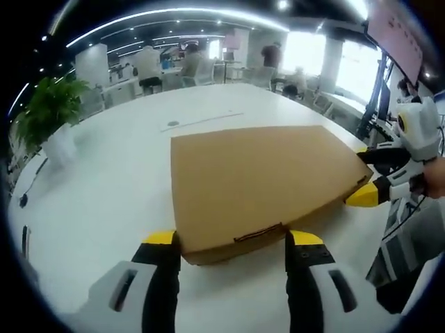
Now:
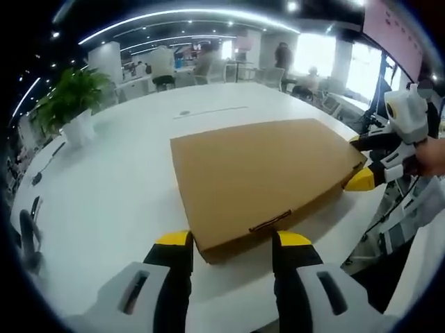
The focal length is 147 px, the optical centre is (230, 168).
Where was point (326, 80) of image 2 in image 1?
[316, 79]
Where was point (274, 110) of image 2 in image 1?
[273, 117]
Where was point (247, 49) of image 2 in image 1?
[235, 48]
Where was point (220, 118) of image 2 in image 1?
[214, 130]
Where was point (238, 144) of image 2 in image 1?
[259, 198]
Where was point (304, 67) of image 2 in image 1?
[292, 65]
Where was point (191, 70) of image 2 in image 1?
[179, 71]
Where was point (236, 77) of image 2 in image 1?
[224, 77]
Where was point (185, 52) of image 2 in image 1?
[172, 52]
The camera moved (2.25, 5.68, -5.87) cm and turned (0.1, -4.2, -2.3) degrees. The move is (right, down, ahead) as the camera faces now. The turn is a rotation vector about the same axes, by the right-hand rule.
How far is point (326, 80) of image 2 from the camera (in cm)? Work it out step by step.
Match in image 1: (316, 79)
Lens distortion: too large to triangulate
Depth ≈ 261.0 cm
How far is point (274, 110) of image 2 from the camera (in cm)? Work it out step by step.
Match in image 1: (273, 117)
Lens distortion: too large to triangulate
Depth ≈ 55.2 cm
